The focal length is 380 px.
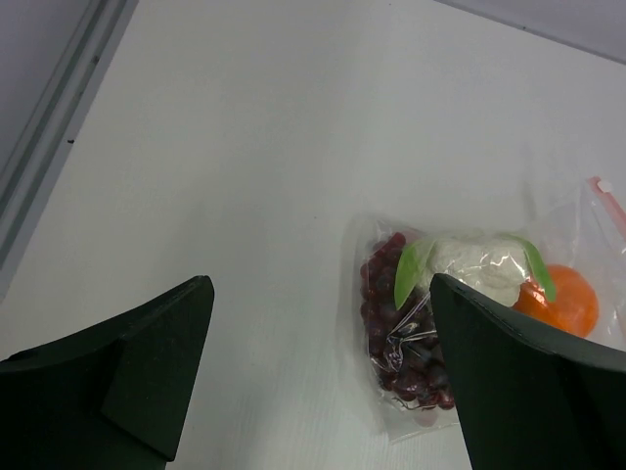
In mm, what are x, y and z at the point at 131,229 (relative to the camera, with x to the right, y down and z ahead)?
(-190, -6, 388)

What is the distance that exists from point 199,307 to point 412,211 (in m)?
0.366

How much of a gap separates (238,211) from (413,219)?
20.5 centimetres

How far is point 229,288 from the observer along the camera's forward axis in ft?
1.279

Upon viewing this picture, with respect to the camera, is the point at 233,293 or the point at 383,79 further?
the point at 383,79

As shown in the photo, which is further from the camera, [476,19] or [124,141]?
[476,19]

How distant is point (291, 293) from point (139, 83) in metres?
0.300

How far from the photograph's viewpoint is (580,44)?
0.627 metres

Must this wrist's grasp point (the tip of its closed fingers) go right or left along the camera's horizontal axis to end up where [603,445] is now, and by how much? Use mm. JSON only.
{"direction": "right", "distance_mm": 44}

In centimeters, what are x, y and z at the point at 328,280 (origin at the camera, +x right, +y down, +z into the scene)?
(1.1, 4.8, 41.3)

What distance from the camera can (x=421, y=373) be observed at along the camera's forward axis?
0.348 m

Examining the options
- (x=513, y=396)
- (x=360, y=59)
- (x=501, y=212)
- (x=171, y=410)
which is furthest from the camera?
(x=360, y=59)

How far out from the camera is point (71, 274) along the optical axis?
1.195 feet

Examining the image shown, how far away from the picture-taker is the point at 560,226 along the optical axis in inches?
19.60

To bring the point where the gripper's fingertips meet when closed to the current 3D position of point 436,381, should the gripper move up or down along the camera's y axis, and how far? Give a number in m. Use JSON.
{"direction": "down", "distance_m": 0.113}

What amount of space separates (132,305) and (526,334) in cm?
36.1

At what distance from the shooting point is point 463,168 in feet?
1.622

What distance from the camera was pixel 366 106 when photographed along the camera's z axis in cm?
49.4

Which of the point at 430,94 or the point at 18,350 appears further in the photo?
the point at 430,94

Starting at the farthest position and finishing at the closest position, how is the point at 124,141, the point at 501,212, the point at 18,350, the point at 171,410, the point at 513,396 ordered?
the point at 501,212 > the point at 124,141 > the point at 18,350 > the point at 171,410 > the point at 513,396

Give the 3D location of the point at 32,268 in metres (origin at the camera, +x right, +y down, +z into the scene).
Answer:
(-0.271, 0.031, 0.359)

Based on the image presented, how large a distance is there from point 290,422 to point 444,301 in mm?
286

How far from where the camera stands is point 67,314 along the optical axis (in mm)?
353

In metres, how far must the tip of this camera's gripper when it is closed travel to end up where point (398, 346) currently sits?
0.234

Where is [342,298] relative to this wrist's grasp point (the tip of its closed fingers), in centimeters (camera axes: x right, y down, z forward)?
(2.6, 4.8, 26.1)

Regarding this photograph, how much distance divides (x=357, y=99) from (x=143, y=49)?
0.269 meters

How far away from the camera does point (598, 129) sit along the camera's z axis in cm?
56.8
